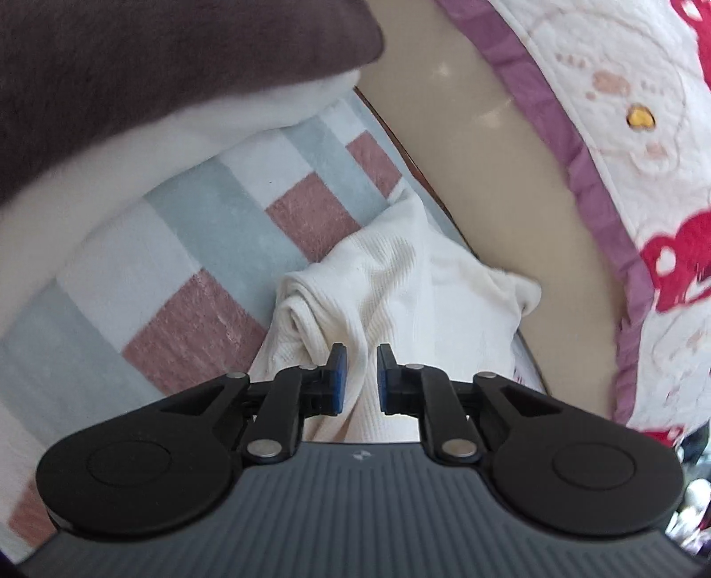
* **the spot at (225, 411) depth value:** 3.0 in
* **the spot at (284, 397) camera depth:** 3.3 in
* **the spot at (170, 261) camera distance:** 6.3 in
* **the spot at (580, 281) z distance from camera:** 17.0 in
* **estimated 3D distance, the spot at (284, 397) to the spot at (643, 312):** 21.3 in
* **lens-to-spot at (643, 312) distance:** 14.7 in
